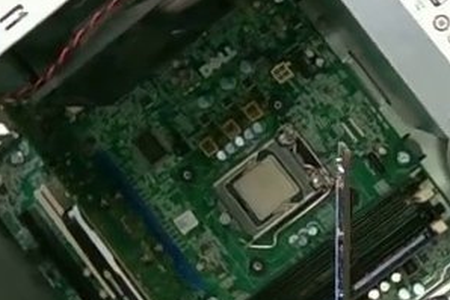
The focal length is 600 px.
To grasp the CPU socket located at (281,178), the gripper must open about 7 centimetres.
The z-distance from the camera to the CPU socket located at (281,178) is 38 centimetres.
